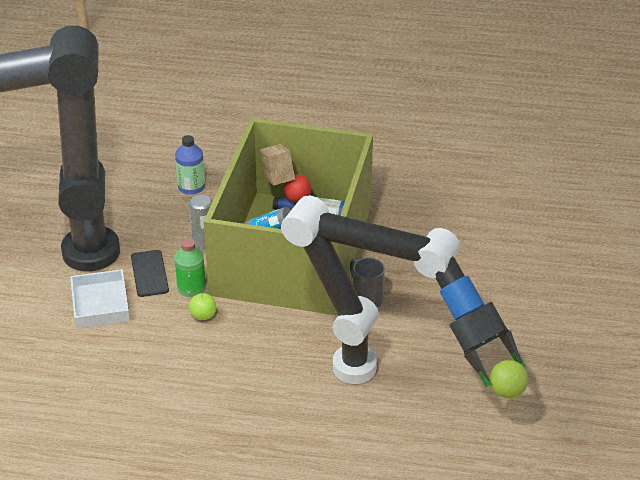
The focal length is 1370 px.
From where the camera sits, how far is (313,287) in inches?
120.34

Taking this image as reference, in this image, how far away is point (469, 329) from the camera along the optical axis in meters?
2.748

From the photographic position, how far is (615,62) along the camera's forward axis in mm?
3885

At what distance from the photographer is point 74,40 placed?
9.429ft

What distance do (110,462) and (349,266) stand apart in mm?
747

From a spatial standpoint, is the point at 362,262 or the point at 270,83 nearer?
the point at 362,262

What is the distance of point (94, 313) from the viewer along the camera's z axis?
3.097 m

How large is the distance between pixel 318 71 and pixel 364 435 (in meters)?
1.350

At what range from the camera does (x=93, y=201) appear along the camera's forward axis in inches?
121.55

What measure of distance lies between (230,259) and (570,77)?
1281mm

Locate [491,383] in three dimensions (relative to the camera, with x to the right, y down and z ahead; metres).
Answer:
(0.343, 0.287, 2.747)

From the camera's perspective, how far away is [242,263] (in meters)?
3.058

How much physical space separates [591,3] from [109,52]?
4.732ft

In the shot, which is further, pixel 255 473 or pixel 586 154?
pixel 586 154

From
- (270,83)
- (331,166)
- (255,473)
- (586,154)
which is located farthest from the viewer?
(270,83)

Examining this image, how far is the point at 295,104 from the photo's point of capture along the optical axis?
3.727m

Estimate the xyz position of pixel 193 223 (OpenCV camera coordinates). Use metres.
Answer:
(-0.296, -0.039, 3.217)
